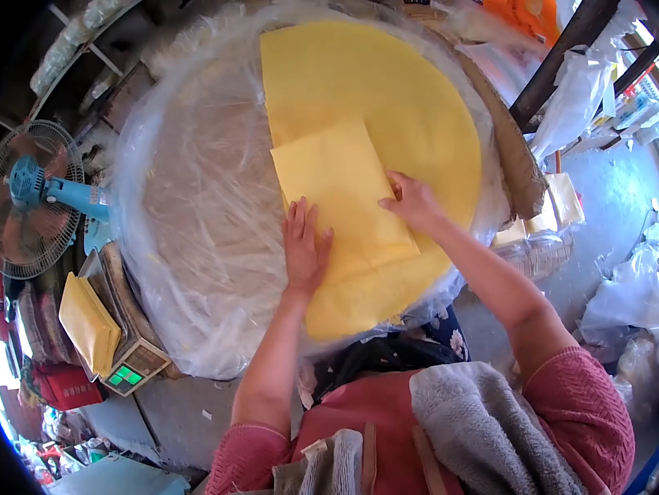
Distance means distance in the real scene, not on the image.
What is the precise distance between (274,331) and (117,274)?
436 millimetres

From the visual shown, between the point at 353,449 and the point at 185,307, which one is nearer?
the point at 353,449

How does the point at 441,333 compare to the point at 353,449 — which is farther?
the point at 441,333

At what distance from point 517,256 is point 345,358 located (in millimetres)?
743

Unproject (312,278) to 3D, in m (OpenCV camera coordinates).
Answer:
(-0.029, 0.051, 0.423)

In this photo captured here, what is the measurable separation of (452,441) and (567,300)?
4.822 feet

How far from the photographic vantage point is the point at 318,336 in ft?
1.463

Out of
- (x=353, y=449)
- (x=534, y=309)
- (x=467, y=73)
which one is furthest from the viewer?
(x=467, y=73)

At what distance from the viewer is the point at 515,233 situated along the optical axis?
2.139 ft

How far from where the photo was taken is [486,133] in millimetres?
414

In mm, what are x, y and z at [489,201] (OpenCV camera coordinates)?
(307, -90, 416)

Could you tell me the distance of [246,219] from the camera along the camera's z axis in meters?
0.491

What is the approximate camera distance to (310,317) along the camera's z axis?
447 millimetres

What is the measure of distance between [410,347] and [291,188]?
0.352 meters

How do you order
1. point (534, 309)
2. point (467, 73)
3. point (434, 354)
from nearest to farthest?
1. point (534, 309)
2. point (434, 354)
3. point (467, 73)

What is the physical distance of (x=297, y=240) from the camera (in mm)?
425

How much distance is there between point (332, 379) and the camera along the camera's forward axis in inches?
18.10

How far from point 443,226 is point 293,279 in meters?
0.257

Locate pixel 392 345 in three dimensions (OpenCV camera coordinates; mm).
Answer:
(104, 164, 395)

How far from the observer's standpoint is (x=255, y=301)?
45.7 centimetres

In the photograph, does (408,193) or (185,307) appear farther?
(185,307)

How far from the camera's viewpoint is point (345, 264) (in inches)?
17.10

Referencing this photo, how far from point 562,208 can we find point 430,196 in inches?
32.83
